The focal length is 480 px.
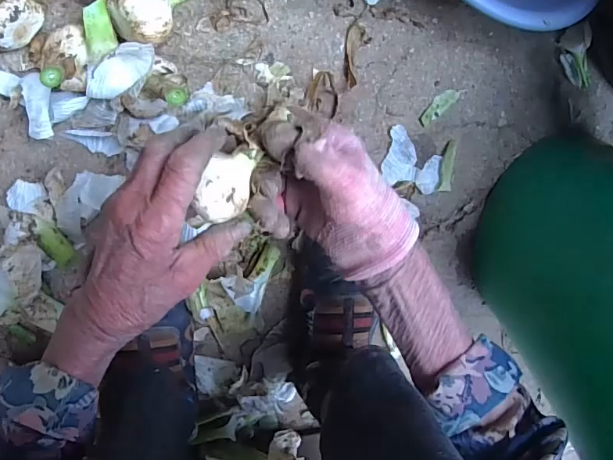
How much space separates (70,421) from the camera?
9.58 inches

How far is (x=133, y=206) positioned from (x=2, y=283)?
21.3cm

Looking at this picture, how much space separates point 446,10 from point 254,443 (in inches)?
20.04

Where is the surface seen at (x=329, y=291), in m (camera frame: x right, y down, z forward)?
(0.021, 0.055, 0.436)

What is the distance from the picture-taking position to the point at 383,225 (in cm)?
28.8

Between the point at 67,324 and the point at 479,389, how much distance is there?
0.887 feet

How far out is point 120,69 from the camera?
318 millimetres

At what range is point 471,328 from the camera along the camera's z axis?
56.0 centimetres

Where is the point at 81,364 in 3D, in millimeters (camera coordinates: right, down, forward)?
(-132, 78, 254)

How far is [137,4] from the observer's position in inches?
11.61

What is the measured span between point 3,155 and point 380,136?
0.330m

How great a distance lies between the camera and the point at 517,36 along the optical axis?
41.5 cm

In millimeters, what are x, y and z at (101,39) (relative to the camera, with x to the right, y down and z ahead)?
(-133, -138, 297)

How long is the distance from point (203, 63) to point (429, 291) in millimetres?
242

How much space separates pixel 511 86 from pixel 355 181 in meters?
0.271

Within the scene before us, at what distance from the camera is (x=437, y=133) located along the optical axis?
17.37 inches

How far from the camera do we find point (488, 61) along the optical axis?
1.372 feet

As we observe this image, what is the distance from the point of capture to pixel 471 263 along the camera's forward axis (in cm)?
52.0
